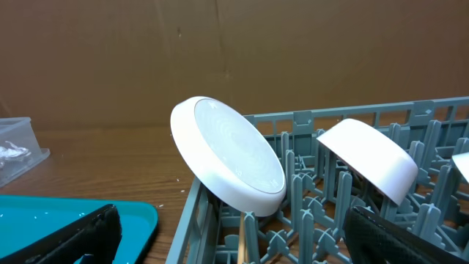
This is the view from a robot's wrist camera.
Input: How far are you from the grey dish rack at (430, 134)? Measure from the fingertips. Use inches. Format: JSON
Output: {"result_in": 14.5}
